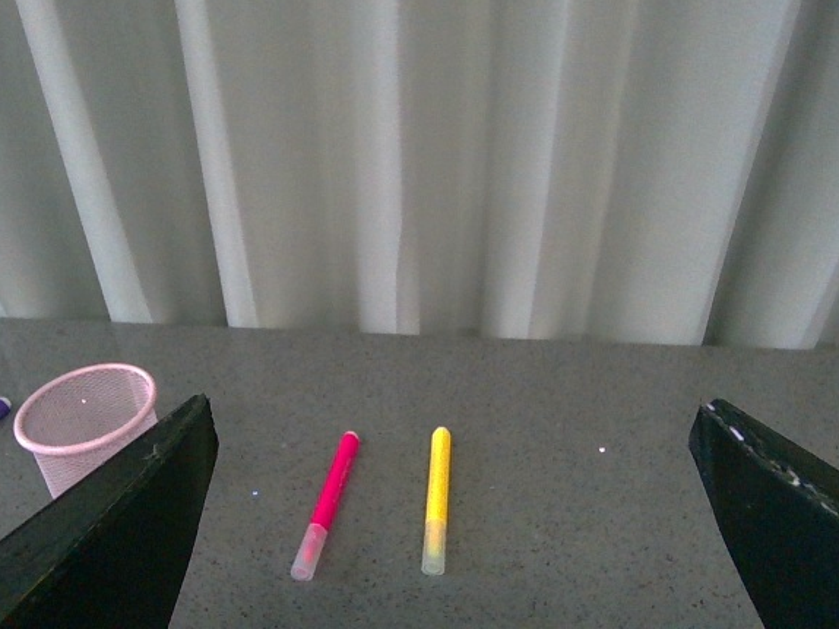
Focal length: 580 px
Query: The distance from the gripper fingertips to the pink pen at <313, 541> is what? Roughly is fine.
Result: 35 cm
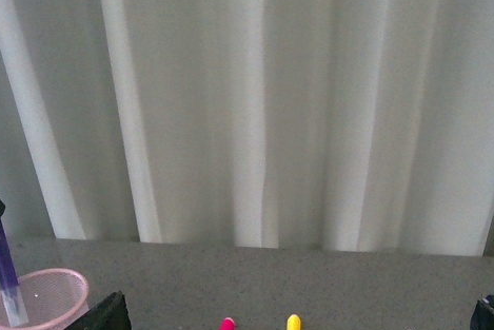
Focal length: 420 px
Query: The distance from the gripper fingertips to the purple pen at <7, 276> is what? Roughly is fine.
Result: 37 cm
